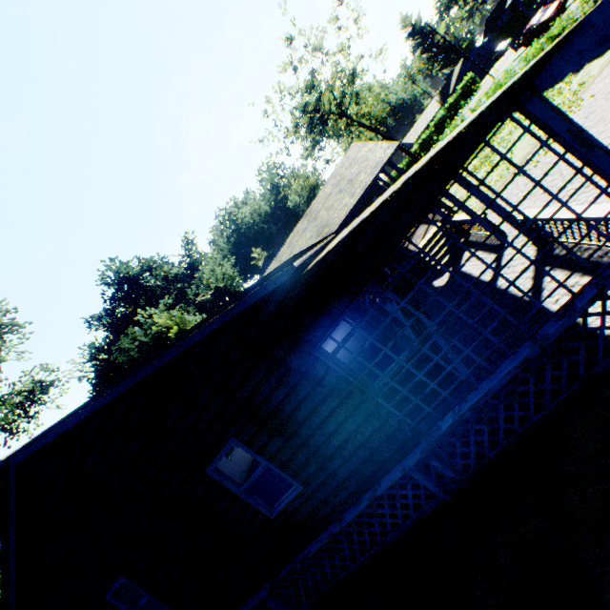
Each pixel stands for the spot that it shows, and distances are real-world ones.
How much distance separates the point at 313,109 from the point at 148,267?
3120cm

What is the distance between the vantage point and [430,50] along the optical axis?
76125 mm

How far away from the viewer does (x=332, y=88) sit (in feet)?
118

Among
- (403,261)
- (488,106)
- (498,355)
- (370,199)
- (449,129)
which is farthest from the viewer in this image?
(370,199)

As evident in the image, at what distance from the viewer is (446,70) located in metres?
78.4

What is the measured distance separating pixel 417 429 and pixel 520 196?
9646mm

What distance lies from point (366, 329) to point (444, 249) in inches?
222

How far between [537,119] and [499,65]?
206 feet

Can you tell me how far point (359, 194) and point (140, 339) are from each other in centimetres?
3716

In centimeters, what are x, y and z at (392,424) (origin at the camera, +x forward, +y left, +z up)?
(496, -142, -195)

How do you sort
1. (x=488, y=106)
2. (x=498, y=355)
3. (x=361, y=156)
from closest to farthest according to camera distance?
(x=488, y=106), (x=498, y=355), (x=361, y=156)

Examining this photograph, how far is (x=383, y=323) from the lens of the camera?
4.60 meters

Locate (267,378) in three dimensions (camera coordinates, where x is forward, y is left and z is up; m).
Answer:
(5.08, 0.63, -1.23)

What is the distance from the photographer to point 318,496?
5559mm

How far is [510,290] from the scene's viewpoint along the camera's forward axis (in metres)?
7.51

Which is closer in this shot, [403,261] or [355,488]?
[355,488]

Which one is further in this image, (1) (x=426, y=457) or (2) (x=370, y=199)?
(2) (x=370, y=199)

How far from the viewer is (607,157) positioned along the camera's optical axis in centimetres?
362

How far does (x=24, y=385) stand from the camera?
1049 inches

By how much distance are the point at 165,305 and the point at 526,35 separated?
52858mm

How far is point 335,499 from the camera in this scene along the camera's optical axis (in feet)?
18.1

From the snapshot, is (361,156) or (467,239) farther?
(361,156)

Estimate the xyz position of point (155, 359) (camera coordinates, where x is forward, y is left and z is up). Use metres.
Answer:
(4.68, 2.29, -0.84)
